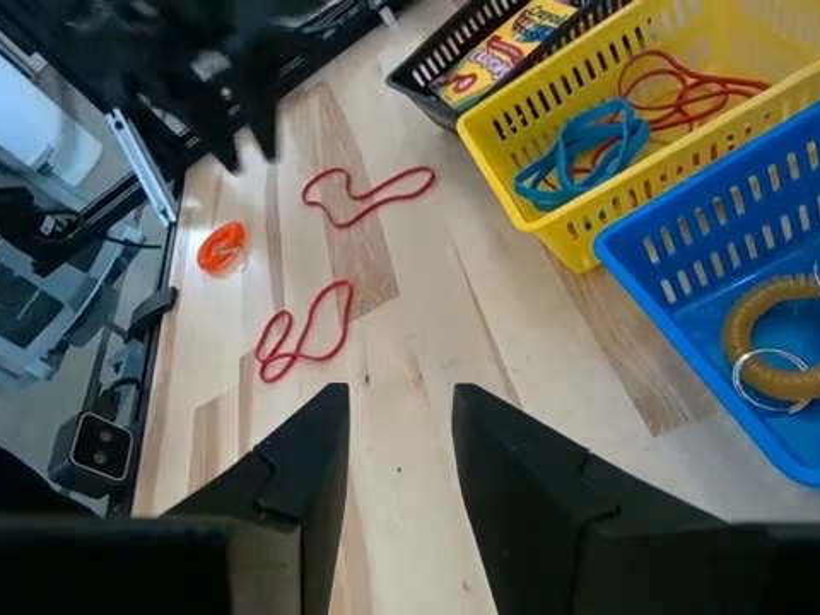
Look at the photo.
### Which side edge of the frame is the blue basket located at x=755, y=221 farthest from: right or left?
Left.

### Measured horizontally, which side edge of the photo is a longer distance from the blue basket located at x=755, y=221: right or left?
Left.

